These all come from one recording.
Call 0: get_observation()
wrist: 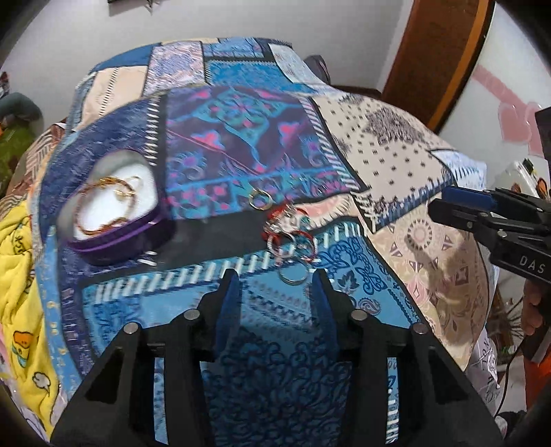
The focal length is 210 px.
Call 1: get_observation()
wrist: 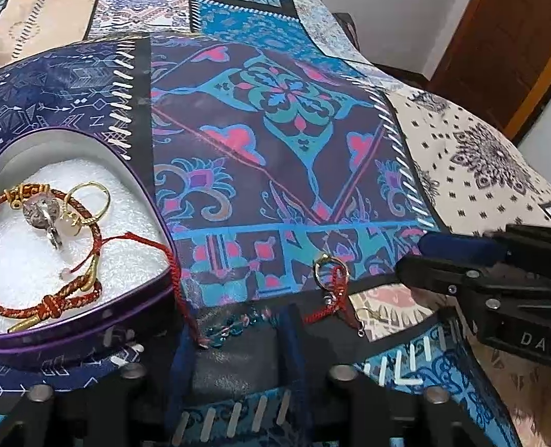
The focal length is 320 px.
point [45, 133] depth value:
4.2 inches
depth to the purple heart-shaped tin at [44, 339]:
3.0 inches
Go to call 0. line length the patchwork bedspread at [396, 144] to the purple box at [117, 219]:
11.8 inches
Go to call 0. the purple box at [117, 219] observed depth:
4.7 inches
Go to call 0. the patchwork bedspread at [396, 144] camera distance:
8.8 inches
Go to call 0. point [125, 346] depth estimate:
2.0 inches
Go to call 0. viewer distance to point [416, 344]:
2.1 inches
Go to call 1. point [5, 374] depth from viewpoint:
2.9 inches
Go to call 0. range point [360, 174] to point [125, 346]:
9.9 inches
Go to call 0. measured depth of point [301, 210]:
7.2 inches
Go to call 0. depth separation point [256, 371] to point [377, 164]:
4.9 inches
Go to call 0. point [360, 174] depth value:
8.8 inches
